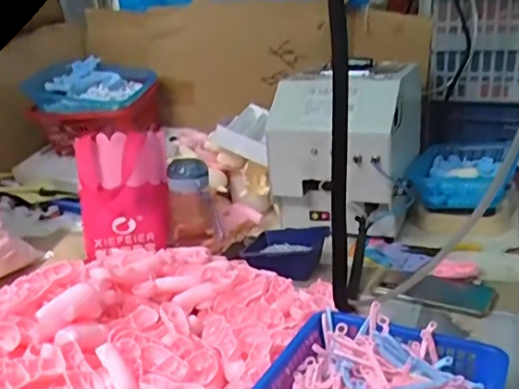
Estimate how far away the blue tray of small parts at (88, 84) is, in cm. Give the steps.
Edge pixels: (20, 87), (158, 79)
True span ≈ 28.7 cm
Span in pixels = √((158 − 20)² + (87 − 79)²) = 138 px
Focal length ≈ 550 px
Distance = focal length × true span / span in pixels = 550 × 28.7 / 138 = 114.4 cm
